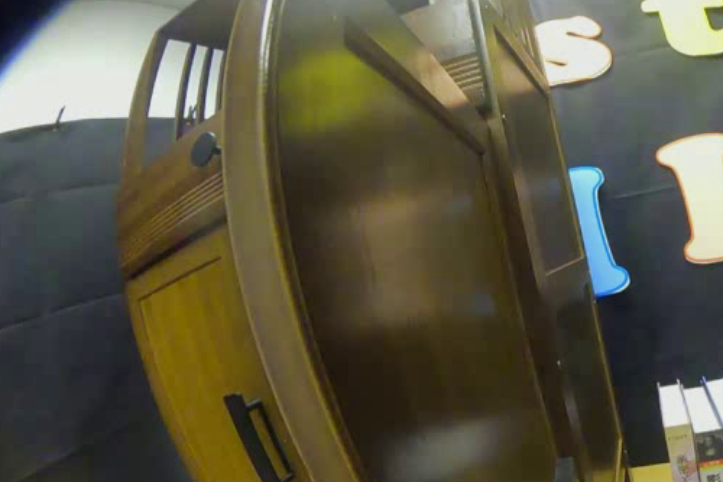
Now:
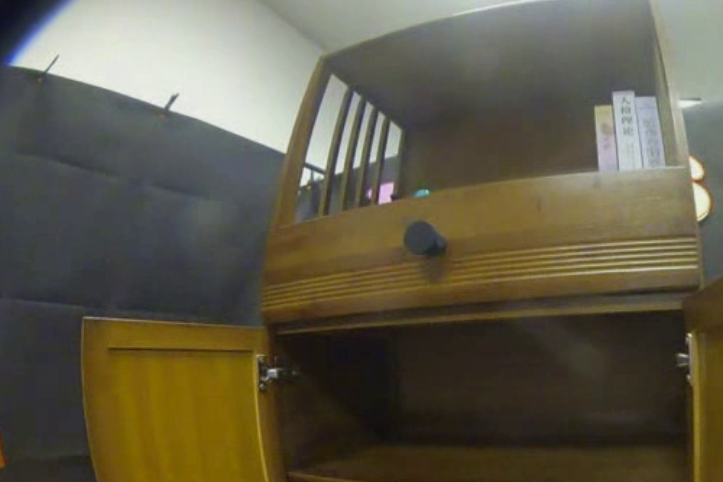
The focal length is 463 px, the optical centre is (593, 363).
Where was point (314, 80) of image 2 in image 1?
[152, 49]
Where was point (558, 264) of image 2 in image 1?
hidden
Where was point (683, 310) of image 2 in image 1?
[466, 135]
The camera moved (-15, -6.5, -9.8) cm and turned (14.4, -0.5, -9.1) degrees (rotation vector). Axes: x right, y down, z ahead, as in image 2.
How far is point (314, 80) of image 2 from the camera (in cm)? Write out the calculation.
Match in image 1: (152, 49)
Lens distortion: too large to triangulate
Depth by eye ≈ 49.8 cm
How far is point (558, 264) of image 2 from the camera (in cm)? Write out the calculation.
Match in image 1: hidden, so can't triangulate
Depth by eye ≈ 44.0 cm
